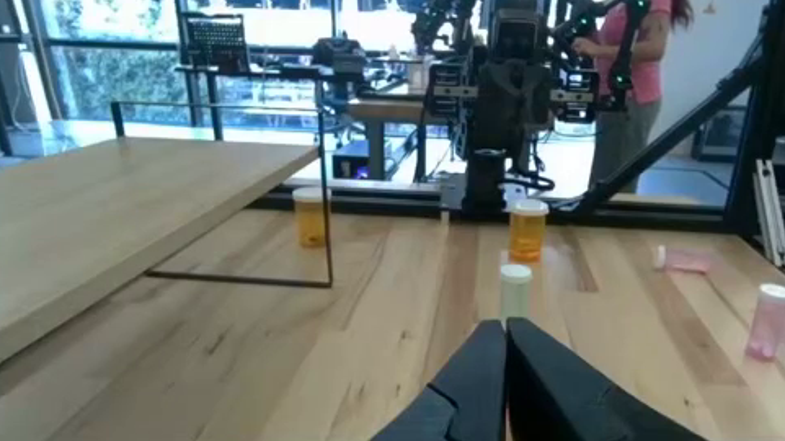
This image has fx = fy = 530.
1. Teleop check — nudging the hand 0.7 metres forward, would it still be short of the pink bottle at column 777, row 299?
[a] Yes [b] No
[b]
2. What left-right shift would put the TCP in line with the pink bottle at column 777, row 299?
[a] right: 0.253 metres [b] left: 0.253 metres
[a]
